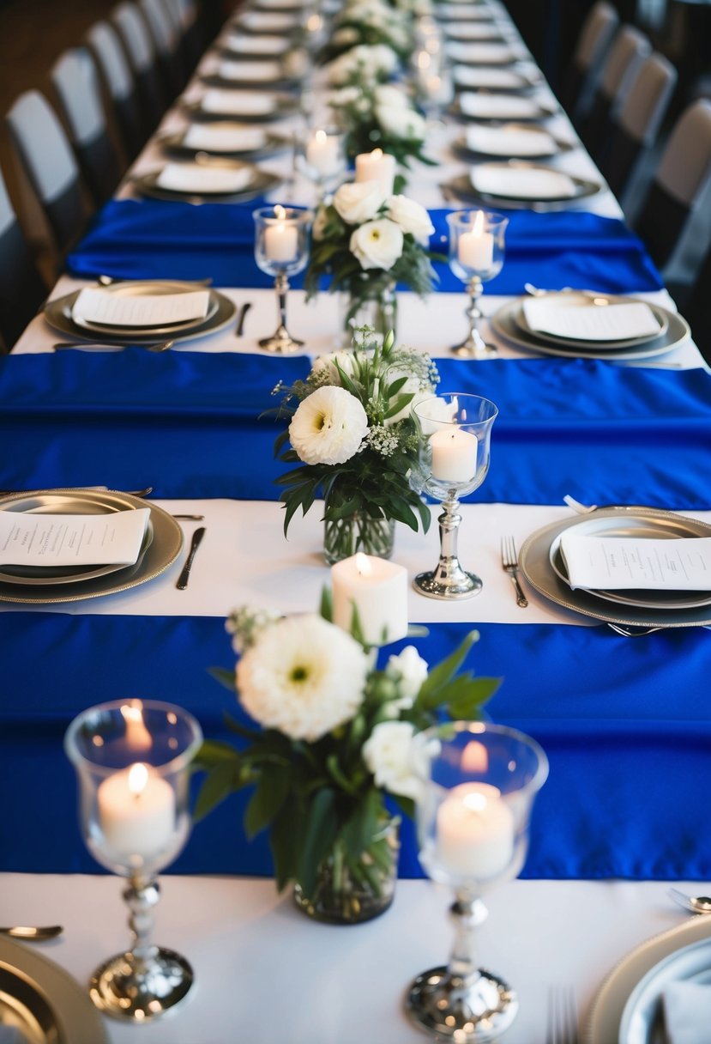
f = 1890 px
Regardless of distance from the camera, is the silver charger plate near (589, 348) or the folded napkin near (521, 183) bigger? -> silver charger plate
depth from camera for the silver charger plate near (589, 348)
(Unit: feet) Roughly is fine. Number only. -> 8
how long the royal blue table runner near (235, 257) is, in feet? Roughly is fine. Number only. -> 3
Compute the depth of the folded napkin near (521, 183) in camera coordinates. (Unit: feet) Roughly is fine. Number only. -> 11
